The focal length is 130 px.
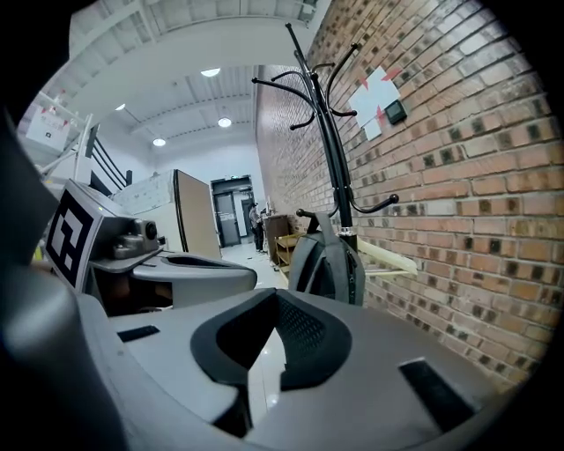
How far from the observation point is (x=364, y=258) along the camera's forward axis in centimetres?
71.9

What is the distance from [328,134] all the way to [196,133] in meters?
6.936

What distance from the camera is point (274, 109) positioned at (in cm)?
185.7

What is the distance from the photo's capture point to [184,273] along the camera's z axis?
0.075 meters

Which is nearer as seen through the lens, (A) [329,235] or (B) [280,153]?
(A) [329,235]

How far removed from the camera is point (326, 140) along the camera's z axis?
0.321 meters

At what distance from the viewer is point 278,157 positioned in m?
2.307

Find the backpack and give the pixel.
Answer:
(326,260)

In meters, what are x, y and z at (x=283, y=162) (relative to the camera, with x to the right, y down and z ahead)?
(0.017, -1.030, 2.056)

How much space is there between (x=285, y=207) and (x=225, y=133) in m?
5.095

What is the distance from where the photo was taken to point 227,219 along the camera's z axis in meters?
5.339

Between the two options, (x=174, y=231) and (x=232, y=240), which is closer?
(x=174, y=231)

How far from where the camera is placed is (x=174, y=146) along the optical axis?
4469 millimetres

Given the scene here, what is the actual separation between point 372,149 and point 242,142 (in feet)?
19.296

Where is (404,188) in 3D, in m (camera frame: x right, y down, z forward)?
(0.512, -0.154, 0.435)

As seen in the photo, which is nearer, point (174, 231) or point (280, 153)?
point (174, 231)

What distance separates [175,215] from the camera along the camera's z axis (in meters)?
1.226

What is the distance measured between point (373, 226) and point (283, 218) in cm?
161.4
